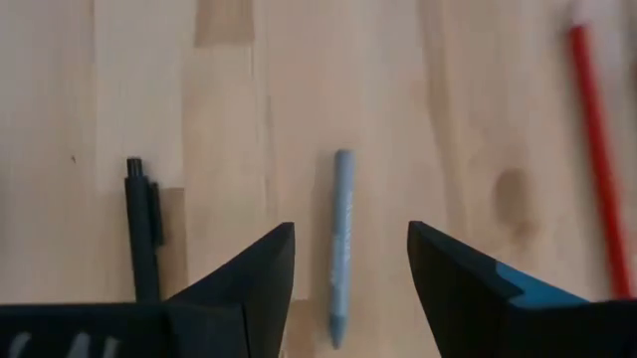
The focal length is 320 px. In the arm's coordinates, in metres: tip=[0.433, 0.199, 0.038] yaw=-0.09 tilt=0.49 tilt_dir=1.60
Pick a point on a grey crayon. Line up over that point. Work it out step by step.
Grey crayon: at (342, 244)
Spot straight below the gripper: (353, 230)
Offset right in the image ~ -0.004 m
Offset up in the image ~ -0.006 m
Image right, in the arm's axes = (cos(yaw), sin(yaw)) = (cos(-0.09), sin(-0.09)) = (0.996, -0.090)
Image up, in the arm's axes = (-sin(yaw), cos(yaw)) = (0.090, 0.996)
Move = offset right * image right + offset up * image up = -0.004 * (0.996, -0.090) + (-0.006) * (0.090, 0.996) = (-0.005, -0.006) m
Target = tip + move = (0.433, 0.199) + (-0.005, -0.006) = (0.428, 0.193) m
Distance to move = sqrt((-0.005)**2 + (-0.006)**2) = 0.008 m
Already lined up (within 0.02 m)? 0.008 < 0.02, so yes
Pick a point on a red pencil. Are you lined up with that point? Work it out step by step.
Red pencil: at (599, 149)
Spot straight below the gripper: (353, 230)
Offset right in the image ~ 0.111 m
Offset up in the image ~ 0.036 m
Image right, in the arm's axes = (cos(yaw), sin(yaw)) = (cos(-0.09), sin(-0.09)) = (0.996, -0.090)
Image up, in the arm's axes = (-sin(yaw), cos(yaw)) = (0.090, 0.996)
Move = offset right * image right + offset up * image up = 0.111 * (0.996, -0.090) + 0.036 * (0.090, 0.996) = (0.114, 0.026) m
Target = tip + move = (0.433, 0.199) + (0.114, 0.026) = (0.547, 0.225) m
Distance to move = sqrt(0.114**2 + 0.026**2) = 0.117 m
Lined up (within 0.02 m)? 0.117 >= 0.02, so no
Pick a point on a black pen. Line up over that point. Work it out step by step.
Black pen: at (141, 234)
Spot straight below the gripper: (353, 230)
Offset right in the image ~ -0.093 m
Offset up in the image ~ -0.002 m
Image right, in the arm's axes = (cos(yaw), sin(yaw)) = (cos(-0.09), sin(-0.09)) = (0.996, -0.090)
Image up, in the arm's axes = (-sin(yaw), cos(yaw)) = (0.090, 0.996)
Move = offset right * image right + offset up * image up = -0.093 * (0.996, -0.090) + (-0.002) * (0.090, 0.996) = (-0.093, 0.006) m
Target = tip + move = (0.433, 0.199) + (-0.093, 0.006) = (0.340, 0.205) m
Distance to move = sqrt((-0.093)**2 + 0.006**2) = 0.093 m
Already lined up (within 0.02 m)? 0.093 >= 0.02, so no
